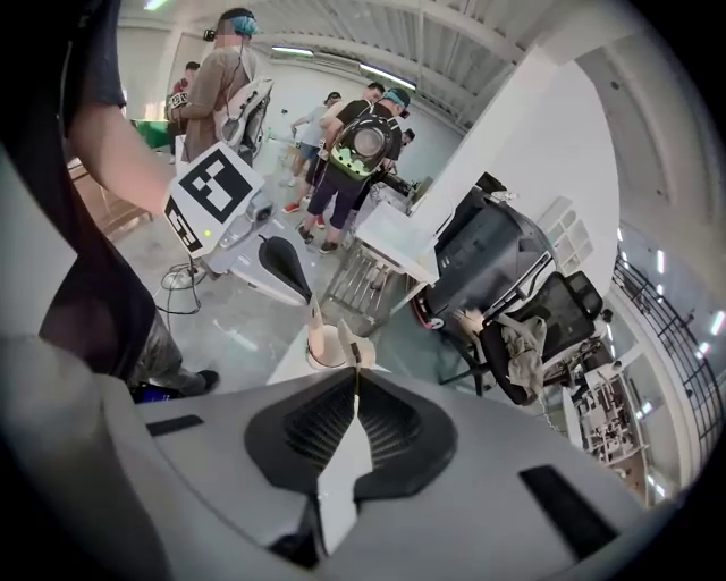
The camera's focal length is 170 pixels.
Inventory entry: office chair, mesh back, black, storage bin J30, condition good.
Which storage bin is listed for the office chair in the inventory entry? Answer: The office chair is listed under storage bin J30.
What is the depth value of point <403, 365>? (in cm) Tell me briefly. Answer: Depth: 101.3 centimetres.
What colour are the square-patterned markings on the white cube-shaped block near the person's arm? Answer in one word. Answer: Black
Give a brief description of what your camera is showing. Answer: A fisheye view of a bright workshop-like room with a gripper in front, several people standing around, a black office chair, and a white cube with black markers held near the left.
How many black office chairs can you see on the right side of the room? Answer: One chair
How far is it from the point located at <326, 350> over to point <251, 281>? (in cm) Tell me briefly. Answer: About 16.5 centimetres.
